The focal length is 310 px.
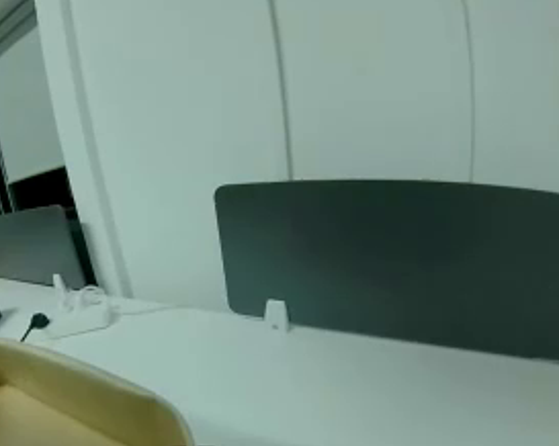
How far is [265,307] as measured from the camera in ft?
1.73

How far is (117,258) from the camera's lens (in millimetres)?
728

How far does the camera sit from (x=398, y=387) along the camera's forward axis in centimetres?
38.7

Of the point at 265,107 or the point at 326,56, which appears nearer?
the point at 326,56

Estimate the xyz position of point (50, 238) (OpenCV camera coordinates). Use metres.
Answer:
(-0.589, 0.014, 0.666)

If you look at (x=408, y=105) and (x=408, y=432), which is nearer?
(x=408, y=432)

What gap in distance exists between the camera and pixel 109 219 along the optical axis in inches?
27.81

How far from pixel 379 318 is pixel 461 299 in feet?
0.40

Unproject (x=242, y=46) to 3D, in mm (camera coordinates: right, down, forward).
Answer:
(-51, -315, 537)

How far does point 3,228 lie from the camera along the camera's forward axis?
2.409ft

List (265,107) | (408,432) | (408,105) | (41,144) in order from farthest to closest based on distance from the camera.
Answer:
1. (41,144)
2. (265,107)
3. (408,105)
4. (408,432)

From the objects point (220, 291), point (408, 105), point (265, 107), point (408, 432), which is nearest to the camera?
point (408, 432)

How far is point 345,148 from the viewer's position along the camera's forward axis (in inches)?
21.32

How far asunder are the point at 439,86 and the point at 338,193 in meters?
0.24

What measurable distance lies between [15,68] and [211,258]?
43.30 inches

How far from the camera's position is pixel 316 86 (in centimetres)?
52.9

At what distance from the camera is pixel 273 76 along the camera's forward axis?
540 millimetres

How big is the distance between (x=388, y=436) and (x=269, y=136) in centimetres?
49.5

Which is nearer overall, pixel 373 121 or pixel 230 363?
pixel 230 363

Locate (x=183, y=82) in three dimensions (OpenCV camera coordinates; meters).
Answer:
(-0.173, -0.279, 0.581)

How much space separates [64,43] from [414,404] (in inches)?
38.35

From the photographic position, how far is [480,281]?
41.3 cm

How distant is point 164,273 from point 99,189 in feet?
0.88
